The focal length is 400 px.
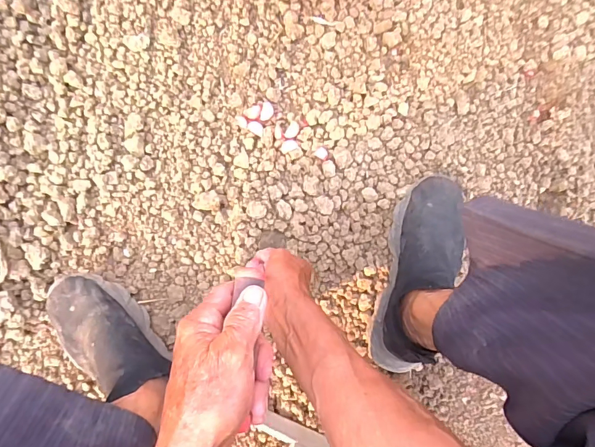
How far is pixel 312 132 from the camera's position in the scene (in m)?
0.617

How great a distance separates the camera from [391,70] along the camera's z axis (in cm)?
63.8

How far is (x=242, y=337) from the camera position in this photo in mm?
271

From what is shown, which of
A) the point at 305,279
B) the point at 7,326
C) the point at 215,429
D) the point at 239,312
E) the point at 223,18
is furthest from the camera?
the point at 223,18

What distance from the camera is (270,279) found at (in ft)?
1.456

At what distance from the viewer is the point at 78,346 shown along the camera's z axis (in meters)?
0.520

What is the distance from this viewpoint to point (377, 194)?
24.41 inches

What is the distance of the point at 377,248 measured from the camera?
0.617 meters

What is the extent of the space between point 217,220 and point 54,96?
297 mm

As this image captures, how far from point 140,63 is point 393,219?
0.444m

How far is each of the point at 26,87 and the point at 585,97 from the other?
87.3cm

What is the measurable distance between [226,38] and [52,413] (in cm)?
53.9

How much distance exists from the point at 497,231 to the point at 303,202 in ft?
0.978

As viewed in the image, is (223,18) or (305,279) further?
(223,18)

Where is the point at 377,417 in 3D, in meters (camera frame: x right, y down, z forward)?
(0.061, 0.148, 0.309)

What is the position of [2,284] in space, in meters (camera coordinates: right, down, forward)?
(-0.399, 0.083, 0.547)

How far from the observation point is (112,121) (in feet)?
1.939

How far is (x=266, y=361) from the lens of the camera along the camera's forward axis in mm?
301

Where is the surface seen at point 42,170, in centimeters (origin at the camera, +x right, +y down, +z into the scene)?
(-36.1, -7.5, 57.2)

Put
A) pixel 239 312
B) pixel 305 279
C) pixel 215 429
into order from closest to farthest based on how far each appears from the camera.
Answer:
pixel 215 429 → pixel 239 312 → pixel 305 279

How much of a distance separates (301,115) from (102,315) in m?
0.395

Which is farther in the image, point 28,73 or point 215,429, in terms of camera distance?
point 28,73

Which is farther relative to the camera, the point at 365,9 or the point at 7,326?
the point at 365,9
